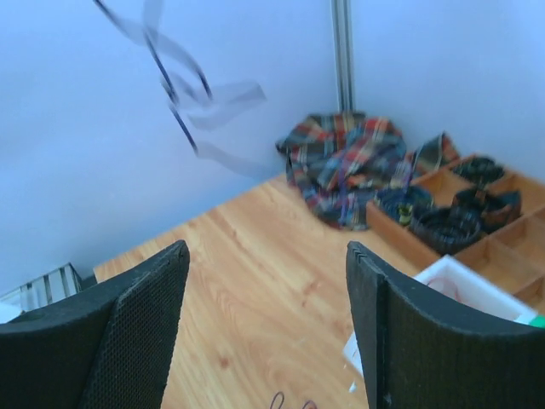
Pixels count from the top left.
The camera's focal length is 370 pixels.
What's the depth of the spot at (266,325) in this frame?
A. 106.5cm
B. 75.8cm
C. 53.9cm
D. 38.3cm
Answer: C
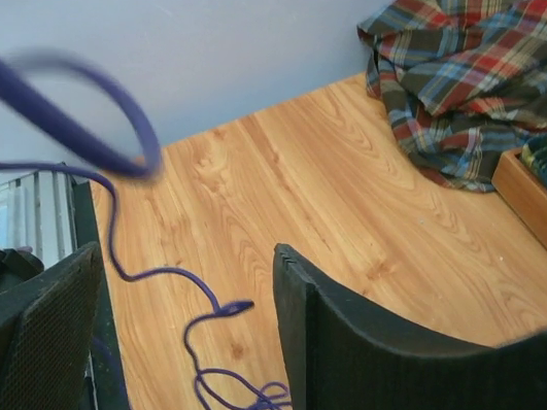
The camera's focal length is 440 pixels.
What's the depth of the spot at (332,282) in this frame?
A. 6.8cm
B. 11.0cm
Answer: B
